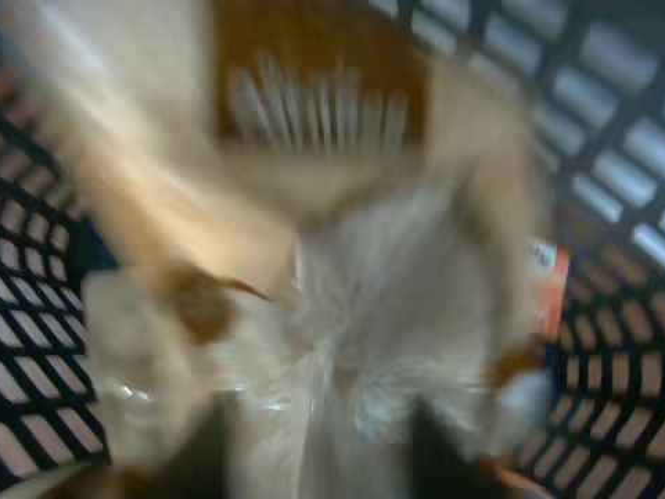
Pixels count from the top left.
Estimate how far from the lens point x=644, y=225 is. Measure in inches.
roughly 8.0in

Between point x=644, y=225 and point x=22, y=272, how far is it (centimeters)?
roughly 34.9cm

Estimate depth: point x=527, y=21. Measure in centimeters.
roughly 17.5cm

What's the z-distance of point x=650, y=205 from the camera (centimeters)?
roughly 19.4cm

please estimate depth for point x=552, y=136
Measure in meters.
roughly 0.207m

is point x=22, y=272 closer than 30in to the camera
yes

